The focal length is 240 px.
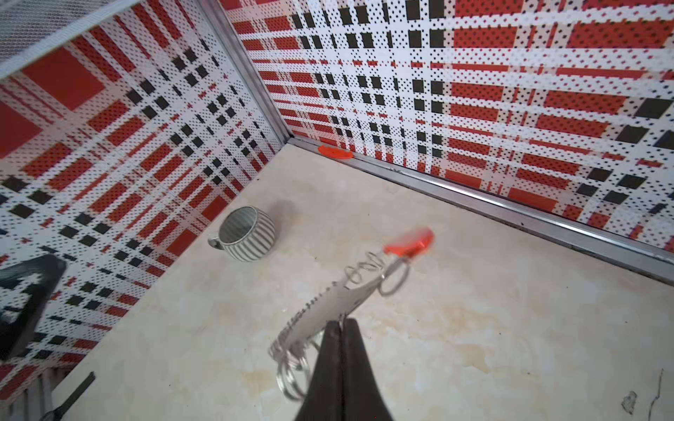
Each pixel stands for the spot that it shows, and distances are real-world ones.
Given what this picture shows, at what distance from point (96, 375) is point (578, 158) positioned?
34.77 inches

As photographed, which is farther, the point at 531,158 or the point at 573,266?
the point at 531,158

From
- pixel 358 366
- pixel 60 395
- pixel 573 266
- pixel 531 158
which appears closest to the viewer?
pixel 358 366

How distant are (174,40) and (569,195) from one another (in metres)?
0.770

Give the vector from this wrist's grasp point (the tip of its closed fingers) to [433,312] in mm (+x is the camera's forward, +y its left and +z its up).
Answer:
(252, -137, -96)

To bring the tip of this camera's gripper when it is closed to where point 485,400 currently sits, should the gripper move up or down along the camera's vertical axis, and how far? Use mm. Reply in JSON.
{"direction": "down", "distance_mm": 167}

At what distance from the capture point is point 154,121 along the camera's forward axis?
1.646 feet

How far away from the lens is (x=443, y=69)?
0.337 meters

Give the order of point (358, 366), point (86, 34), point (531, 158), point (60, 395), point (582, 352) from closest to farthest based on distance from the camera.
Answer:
point (358, 366), point (582, 352), point (531, 158), point (86, 34), point (60, 395)

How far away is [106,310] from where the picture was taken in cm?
54.4

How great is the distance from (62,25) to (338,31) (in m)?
0.410

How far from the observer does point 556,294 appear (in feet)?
1.033

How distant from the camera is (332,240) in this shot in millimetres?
465

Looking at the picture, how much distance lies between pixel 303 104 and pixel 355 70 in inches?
8.25

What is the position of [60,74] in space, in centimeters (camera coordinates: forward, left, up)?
(38.9, 46.3, 20.2)

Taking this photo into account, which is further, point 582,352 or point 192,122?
point 192,122

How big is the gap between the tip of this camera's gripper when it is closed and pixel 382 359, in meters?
0.290

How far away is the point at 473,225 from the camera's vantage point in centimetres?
40.0

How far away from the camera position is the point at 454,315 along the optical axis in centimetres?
33.7

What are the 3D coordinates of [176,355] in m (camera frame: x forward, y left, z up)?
(0.428, 0.300, -0.255)

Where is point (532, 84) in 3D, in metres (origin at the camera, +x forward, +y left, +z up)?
(0.286, -0.233, 0.138)

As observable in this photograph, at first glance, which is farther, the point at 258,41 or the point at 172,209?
the point at 172,209

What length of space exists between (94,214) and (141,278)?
0.183 metres

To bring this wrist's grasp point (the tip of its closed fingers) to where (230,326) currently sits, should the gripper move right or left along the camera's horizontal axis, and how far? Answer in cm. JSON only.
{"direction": "left", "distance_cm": 20.1}

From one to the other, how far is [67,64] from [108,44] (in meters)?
0.070

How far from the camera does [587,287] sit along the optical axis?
31.0cm

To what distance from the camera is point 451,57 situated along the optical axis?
1.043 feet
